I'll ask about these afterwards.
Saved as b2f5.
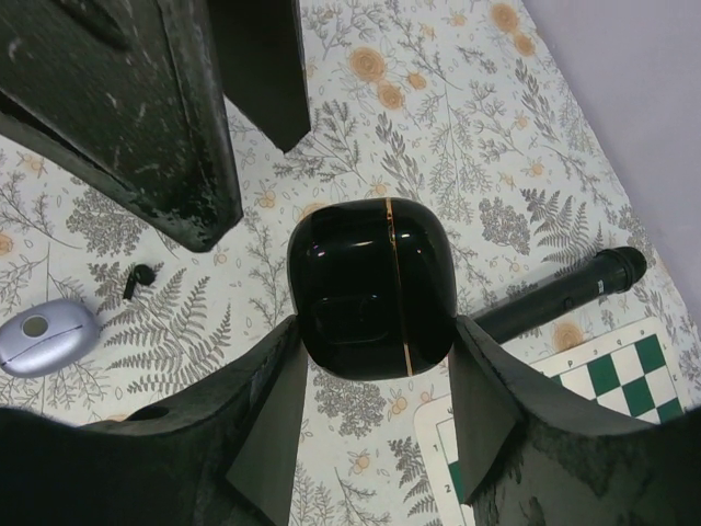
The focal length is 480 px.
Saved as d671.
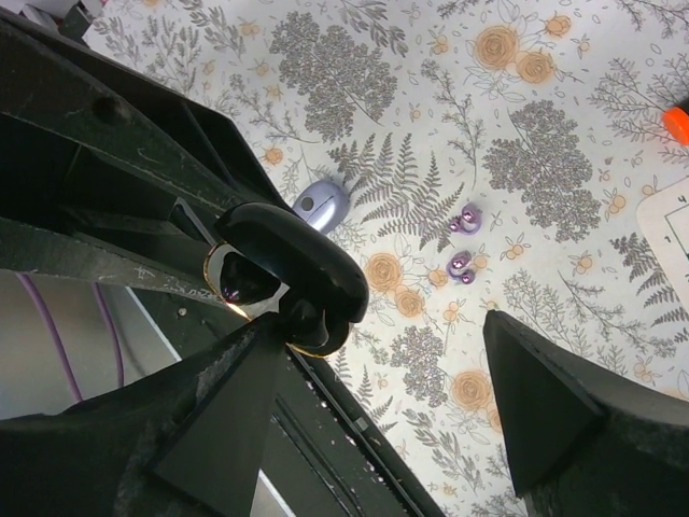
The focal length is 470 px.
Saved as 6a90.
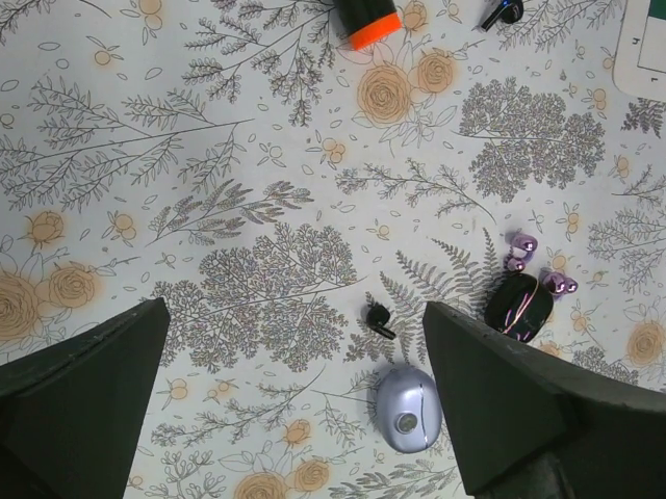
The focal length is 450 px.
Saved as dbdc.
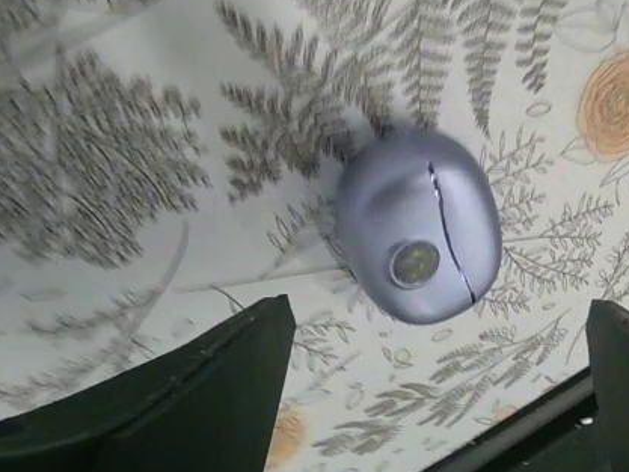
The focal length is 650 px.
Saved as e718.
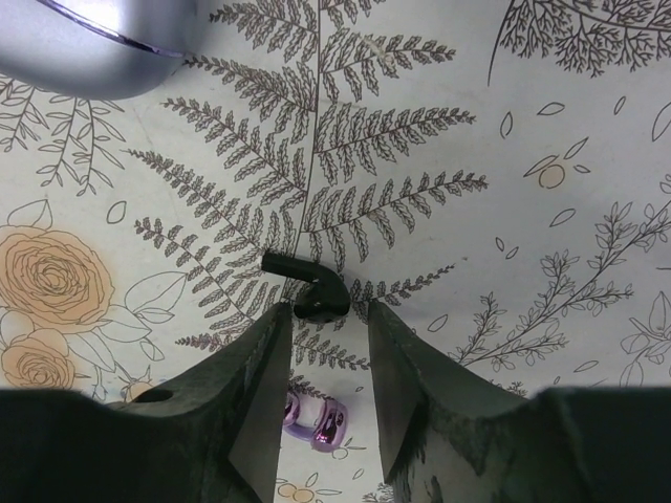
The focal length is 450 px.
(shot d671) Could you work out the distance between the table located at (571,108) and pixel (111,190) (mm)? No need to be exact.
375
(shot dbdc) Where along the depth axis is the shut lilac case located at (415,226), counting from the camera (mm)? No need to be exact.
185
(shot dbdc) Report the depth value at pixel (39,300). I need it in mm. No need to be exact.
194
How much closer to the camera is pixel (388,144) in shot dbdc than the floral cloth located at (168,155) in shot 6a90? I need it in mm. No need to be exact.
86
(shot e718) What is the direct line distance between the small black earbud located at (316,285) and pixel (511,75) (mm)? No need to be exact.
81
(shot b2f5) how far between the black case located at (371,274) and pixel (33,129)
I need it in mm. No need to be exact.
74
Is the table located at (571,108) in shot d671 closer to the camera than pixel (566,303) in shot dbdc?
nope
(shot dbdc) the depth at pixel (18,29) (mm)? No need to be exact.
163
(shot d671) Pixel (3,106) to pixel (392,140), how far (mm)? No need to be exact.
366
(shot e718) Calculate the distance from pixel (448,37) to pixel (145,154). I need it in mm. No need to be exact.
88
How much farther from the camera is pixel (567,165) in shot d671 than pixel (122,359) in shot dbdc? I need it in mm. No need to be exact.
193
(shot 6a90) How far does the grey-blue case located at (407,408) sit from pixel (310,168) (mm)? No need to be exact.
181
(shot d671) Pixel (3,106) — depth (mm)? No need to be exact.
133
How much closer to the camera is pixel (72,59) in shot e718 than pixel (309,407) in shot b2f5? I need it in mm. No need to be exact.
310
